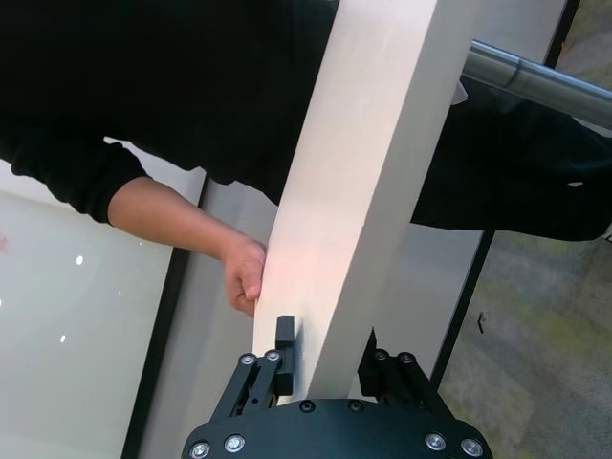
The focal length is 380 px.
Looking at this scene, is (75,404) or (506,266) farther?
(75,404)

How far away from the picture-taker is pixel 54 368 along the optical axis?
3.923ft

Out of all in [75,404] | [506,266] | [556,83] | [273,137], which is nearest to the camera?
[556,83]

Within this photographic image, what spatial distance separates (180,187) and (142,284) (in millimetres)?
335

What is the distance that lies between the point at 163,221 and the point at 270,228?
73.8cm

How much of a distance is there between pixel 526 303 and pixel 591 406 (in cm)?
28.1

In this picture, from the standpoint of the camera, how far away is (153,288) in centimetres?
120.7

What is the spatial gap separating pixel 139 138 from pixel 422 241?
106.6 centimetres

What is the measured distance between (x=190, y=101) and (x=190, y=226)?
167 mm

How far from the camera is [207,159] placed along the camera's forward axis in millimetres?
573

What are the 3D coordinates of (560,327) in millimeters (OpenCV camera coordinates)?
(617, 224, 884)

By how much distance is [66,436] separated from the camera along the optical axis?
124.0 centimetres

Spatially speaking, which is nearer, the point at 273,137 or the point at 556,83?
the point at 556,83

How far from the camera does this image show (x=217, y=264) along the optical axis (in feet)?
4.06

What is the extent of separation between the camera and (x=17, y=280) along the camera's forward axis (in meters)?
1.13

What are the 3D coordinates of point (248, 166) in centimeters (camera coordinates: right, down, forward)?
(-8.4, -10.4, 58.7)

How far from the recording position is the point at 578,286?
86.8 cm

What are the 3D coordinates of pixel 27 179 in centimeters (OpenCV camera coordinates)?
(-80.4, -15.9, 108.9)

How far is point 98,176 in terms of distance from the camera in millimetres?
521

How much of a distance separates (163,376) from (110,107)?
1.03m

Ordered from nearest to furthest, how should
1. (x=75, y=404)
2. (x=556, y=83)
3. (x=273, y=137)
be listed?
(x=556, y=83) → (x=273, y=137) → (x=75, y=404)

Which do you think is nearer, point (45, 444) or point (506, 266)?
point (506, 266)

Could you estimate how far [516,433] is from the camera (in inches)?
36.63
